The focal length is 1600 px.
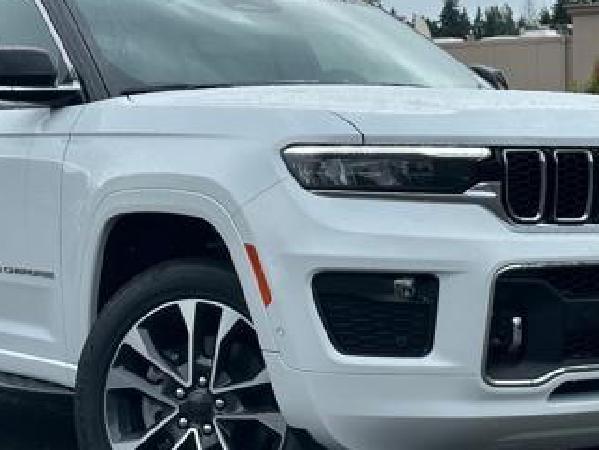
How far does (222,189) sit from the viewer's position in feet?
14.4

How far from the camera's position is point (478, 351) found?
4107 mm

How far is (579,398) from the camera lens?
168 inches

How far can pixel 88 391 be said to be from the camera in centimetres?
480

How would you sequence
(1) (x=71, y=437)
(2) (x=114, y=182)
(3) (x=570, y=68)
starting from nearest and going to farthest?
(2) (x=114, y=182) → (1) (x=71, y=437) → (3) (x=570, y=68)

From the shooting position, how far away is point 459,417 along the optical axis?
4126mm

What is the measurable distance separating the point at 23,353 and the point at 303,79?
1.32 m

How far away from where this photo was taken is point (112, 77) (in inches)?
203

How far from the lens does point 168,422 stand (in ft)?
15.3

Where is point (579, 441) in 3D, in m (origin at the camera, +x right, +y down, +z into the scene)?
(0.76, 0.59, 4.39)

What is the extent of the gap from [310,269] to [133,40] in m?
1.58

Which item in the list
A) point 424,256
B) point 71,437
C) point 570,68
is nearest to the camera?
point 424,256

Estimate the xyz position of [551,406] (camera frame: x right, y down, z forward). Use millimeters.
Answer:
(657, 472, 4209)

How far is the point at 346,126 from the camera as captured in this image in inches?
165

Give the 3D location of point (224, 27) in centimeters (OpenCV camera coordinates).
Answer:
(-26, -70, 563)

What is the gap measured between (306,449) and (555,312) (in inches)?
29.6

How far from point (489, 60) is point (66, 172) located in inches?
2417

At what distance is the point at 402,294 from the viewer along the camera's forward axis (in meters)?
4.10

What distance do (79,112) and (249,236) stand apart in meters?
1.08

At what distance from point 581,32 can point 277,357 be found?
6228 cm

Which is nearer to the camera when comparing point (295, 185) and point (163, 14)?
point (295, 185)

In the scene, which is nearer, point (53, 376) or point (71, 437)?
point (53, 376)

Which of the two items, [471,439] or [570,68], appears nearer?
[471,439]
